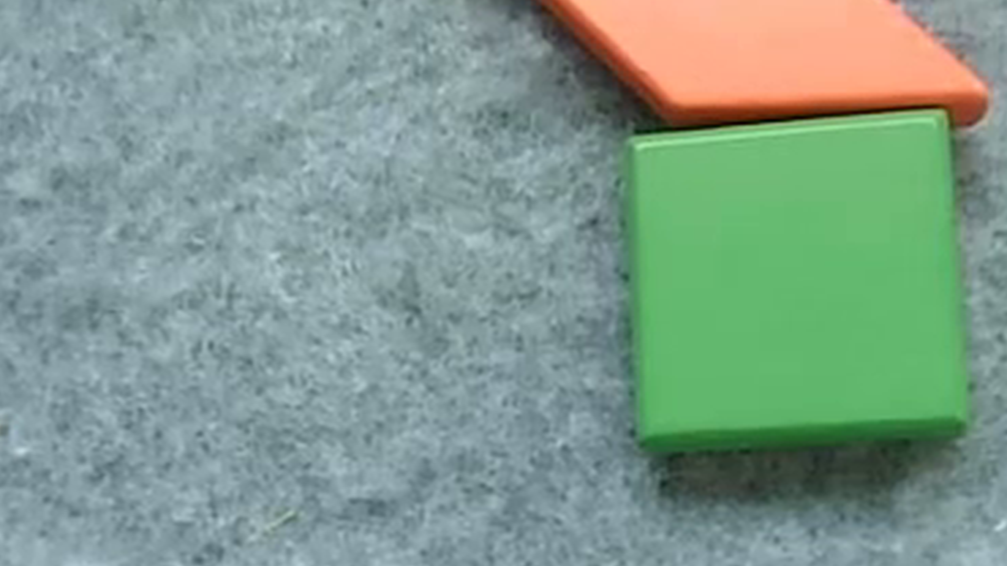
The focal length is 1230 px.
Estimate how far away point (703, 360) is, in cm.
13.0
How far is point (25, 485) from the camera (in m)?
0.152
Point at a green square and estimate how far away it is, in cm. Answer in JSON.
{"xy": [796, 265], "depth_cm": 13.0}
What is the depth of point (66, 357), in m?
0.153
